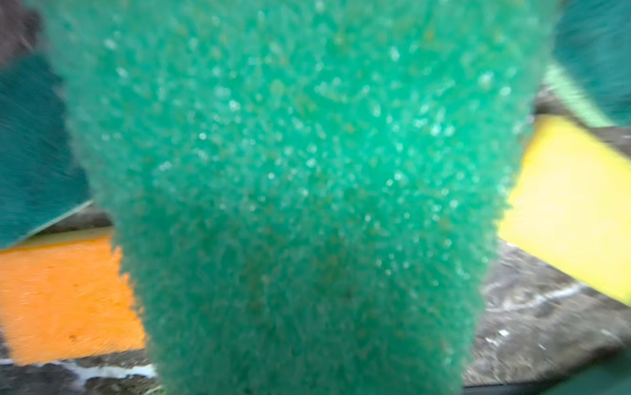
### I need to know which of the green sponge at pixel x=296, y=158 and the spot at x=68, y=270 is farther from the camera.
The spot at x=68, y=270

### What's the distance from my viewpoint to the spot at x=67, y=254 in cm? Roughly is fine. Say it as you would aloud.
Seventeen centimetres

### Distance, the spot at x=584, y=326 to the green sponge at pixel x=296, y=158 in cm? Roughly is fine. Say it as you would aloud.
Twenty-nine centimetres

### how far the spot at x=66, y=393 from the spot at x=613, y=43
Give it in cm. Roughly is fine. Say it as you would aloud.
Thirty-nine centimetres

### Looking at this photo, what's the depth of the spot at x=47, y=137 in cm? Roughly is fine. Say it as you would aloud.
Fifteen centimetres

